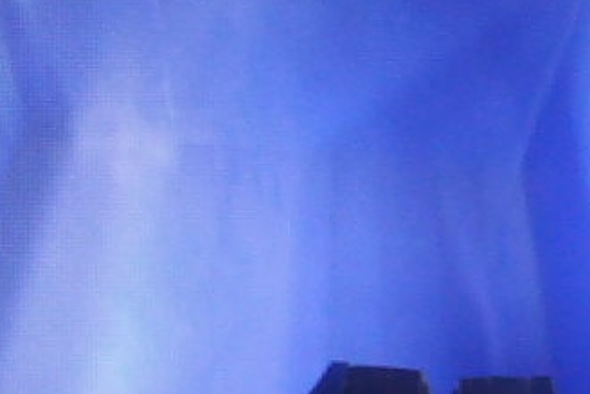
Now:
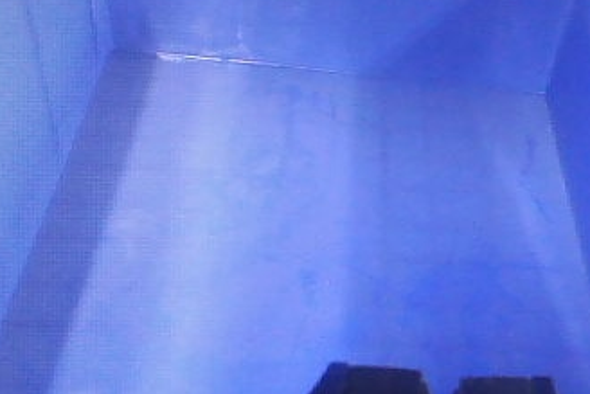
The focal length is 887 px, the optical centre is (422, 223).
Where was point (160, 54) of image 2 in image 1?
[77, 134]
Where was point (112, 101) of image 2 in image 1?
[20, 196]
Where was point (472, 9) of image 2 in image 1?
[439, 81]
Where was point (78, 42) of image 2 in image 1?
out of view
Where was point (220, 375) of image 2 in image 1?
out of view
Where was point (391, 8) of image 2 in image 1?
[346, 80]
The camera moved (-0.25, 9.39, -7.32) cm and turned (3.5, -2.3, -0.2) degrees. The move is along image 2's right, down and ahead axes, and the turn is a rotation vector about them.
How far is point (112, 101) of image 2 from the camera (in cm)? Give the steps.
Same point in image 1: (20, 196)
Lens distortion: small
Corrected for the turn = (20, 196) rotated by (-3.5, 2.3, 0.2) degrees = (62, 249)
Shift in y = 249 - 101 = 148 px
Pixels from centre = 249 - 223 = 26 px
Depth = (focal length * move down - pixels from centre * move ahead) / shift = (887 * 9.39 - 26 * (-7.32)) / 148 = (8328.93 - (-190.32)) / 148 = 8519.25 / 148 = 57.6 cm
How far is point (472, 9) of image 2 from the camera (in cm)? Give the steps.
Same point in image 1: (439, 81)
Lens distortion: small
Corrected for the turn = (439, 81) rotated by (-3.5, 2.3, 0.2) degrees = (475, 136)
Shift in y = 136 - 9 = 127 px
Pixels from centre = 136 - 223 = -87 px
Depth = (focal length * move down - pixels from centre * move ahead) / shift = (887 * 9.39 - (-87) * (-7.32)) / 127 = (8328.93 - 636.84) / 127 = 7692.09 / 127 = 60.6 cm
